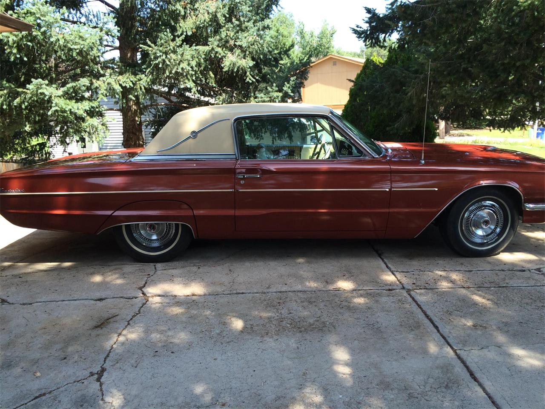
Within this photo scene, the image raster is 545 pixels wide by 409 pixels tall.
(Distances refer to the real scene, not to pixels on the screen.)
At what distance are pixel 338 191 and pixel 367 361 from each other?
1902 millimetres

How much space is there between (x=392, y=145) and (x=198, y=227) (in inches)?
106

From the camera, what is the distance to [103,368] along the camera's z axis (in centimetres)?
285

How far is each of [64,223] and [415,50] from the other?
736cm

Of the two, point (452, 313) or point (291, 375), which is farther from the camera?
point (452, 313)

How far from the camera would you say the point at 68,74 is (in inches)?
354

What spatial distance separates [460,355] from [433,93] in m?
6.13

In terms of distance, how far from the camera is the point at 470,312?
11.4 feet

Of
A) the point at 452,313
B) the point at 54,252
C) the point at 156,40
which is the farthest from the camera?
the point at 156,40

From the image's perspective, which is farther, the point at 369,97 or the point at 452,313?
the point at 369,97

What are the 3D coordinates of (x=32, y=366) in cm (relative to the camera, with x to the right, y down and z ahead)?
(-160, 108, 291)

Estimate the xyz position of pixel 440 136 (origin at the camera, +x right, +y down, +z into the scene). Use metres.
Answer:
(9.86, -3.97, 25.64)

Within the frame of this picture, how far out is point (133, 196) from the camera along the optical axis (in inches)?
172

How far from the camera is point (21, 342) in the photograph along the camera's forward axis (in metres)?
3.20

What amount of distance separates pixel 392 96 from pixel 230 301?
6.53m

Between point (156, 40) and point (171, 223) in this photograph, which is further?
point (156, 40)

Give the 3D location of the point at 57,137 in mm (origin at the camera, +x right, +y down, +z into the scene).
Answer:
(-4873, -1512, 9883)

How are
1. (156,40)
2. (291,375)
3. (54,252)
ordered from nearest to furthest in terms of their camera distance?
1. (291,375)
2. (54,252)
3. (156,40)

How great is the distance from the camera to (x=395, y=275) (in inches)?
166

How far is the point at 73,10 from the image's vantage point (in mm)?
9805

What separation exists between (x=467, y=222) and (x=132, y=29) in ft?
27.8

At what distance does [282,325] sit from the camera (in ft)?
10.9

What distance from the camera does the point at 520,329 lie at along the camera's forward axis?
126 inches
